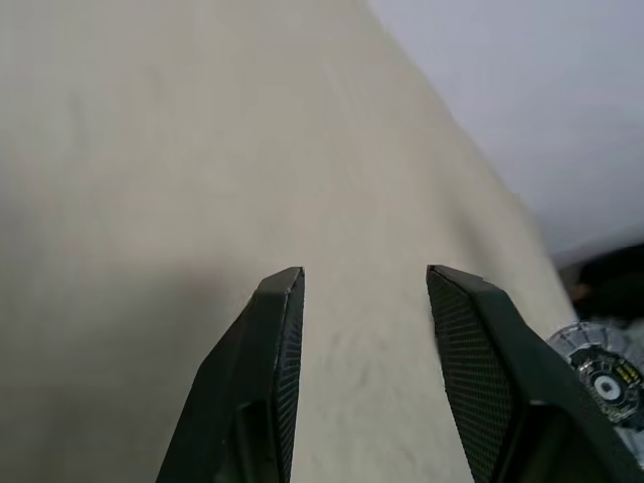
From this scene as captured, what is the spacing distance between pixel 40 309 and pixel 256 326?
74 mm

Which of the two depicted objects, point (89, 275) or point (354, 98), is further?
point (354, 98)

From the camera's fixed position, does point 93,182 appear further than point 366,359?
No

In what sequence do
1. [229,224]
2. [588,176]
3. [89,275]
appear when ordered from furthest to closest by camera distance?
1. [588,176]
2. [229,224]
3. [89,275]

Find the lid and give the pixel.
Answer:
[604,376]

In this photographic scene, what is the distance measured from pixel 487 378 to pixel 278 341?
0.037m

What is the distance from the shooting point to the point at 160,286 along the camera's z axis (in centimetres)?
13.7

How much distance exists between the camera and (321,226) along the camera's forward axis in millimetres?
234

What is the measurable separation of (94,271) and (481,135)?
2.783 ft

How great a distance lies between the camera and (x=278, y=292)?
83 mm

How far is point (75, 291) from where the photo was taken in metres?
0.117

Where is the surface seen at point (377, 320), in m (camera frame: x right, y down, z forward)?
(0.033, 0.045, 0.232)

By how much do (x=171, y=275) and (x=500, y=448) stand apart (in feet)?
0.381

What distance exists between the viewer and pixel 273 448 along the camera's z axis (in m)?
0.066

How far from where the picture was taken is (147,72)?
0.608ft

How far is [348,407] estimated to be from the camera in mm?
181

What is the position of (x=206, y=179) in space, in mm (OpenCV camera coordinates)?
(-53, -30, 181)

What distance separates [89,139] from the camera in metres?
0.145
